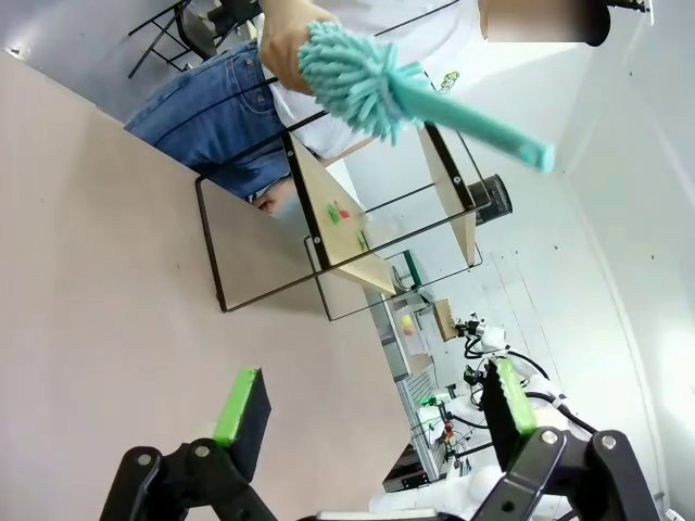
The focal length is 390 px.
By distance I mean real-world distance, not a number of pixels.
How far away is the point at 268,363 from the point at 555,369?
354.9cm

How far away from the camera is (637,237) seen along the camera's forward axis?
245.8cm

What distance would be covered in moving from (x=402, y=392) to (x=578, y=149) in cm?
257.4

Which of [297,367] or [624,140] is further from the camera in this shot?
[624,140]

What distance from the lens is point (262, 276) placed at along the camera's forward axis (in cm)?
64.5

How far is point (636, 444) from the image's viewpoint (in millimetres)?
2844

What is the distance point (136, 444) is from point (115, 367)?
7.0 centimetres

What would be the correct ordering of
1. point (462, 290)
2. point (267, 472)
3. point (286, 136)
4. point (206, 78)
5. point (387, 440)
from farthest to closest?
point (462, 290)
point (387, 440)
point (206, 78)
point (286, 136)
point (267, 472)

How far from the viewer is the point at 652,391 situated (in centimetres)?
277.3

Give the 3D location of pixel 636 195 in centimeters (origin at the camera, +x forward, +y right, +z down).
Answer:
(228.2, 207.8, -51.3)

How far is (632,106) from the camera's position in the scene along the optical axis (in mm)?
1895

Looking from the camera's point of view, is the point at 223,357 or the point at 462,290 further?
the point at 462,290

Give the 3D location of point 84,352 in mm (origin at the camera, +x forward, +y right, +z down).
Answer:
(269, -218, 70)

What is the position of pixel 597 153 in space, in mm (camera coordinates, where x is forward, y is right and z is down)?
(2642, 1999, -911)

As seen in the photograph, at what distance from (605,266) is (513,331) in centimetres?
111.9

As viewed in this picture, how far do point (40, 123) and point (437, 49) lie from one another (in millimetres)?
707

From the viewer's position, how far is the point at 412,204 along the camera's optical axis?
380.3cm

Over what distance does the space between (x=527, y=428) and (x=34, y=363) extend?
12.05 inches

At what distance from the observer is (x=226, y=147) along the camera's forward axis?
0.753 m

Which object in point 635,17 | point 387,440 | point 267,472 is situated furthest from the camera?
point 635,17

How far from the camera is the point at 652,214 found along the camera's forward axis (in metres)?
2.152

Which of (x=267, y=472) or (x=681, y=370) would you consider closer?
(x=267, y=472)

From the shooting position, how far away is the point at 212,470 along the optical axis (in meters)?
0.087
